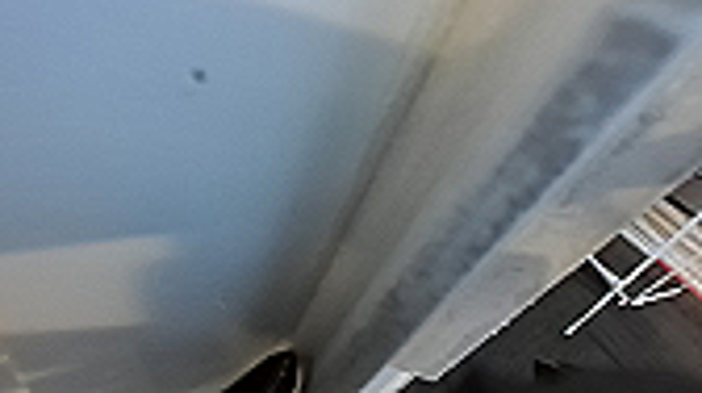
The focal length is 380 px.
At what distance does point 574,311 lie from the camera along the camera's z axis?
160.2 cm

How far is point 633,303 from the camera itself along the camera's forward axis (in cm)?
176.2

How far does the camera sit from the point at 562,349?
1425 millimetres

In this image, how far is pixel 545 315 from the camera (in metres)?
1.53

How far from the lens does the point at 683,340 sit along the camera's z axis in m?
1.69

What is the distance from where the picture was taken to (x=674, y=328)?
1.74m

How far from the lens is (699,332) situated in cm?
177.6
